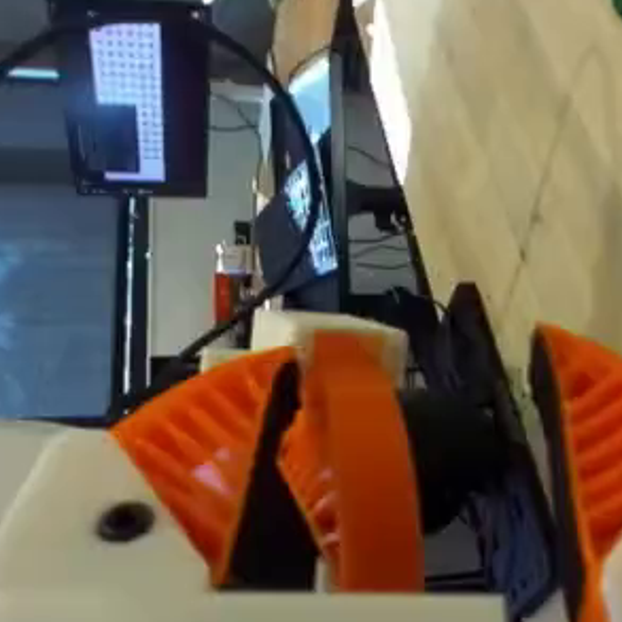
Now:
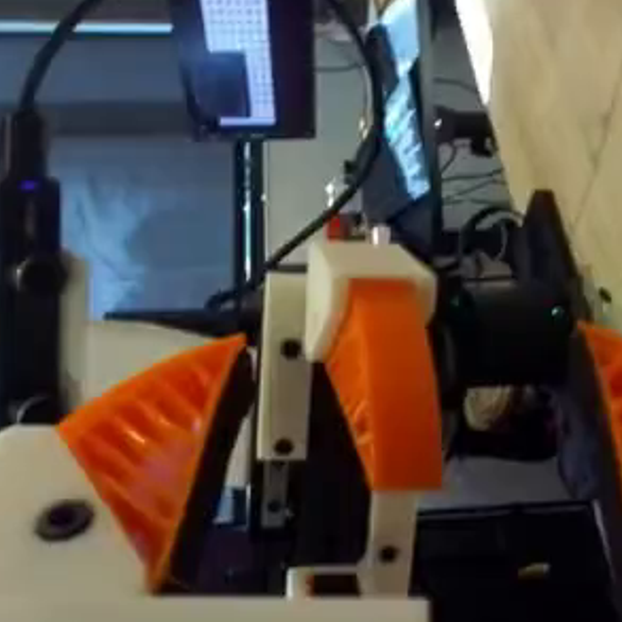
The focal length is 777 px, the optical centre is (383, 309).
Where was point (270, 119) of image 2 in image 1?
[159, 176]
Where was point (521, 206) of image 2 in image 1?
[441, 298]
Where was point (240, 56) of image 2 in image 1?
[131, 109]
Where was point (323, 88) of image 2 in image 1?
[216, 147]
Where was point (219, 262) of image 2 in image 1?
[97, 322]
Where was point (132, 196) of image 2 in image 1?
out of view
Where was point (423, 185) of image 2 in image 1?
[331, 262]
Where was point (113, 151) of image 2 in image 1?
out of view
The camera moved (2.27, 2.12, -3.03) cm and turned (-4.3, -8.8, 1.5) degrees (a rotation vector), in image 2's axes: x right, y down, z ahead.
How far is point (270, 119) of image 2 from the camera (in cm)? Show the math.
Match in image 1: (159, 176)
Lens distortion: small
Without the rotation = (159, 176) rotated by (4.3, 8.8, -1.5) degrees = (277, 125)
Disparity in x = 277 - 270 = 7 px, too small to triangulate
Depth ≈ 201.1 cm
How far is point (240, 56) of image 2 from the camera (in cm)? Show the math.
Match in image 1: (131, 109)
Lens distortion: small
Without the rotation = (131, 109) rotated by (4.3, 8.8, -1.5) degrees = (248, 59)
Disparity in x = 248 - 240 = 8 px, too small to triangulate
Depth ≈ 185.4 cm
